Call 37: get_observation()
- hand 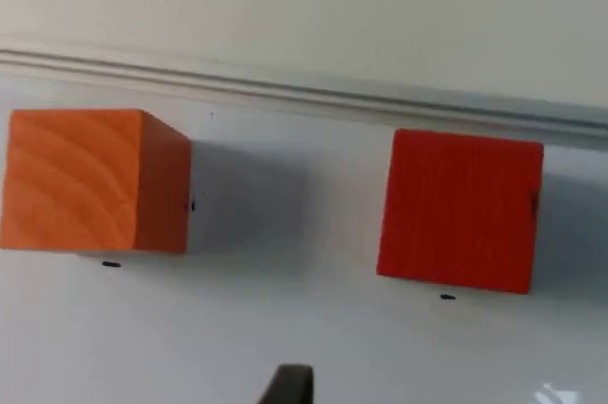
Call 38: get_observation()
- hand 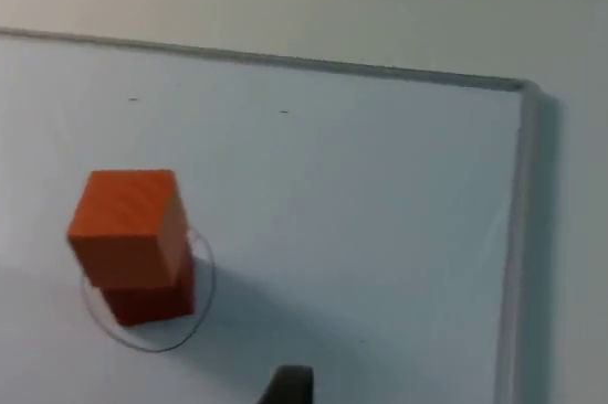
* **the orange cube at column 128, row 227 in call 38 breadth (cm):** 7.0
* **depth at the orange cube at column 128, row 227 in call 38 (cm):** 36.8
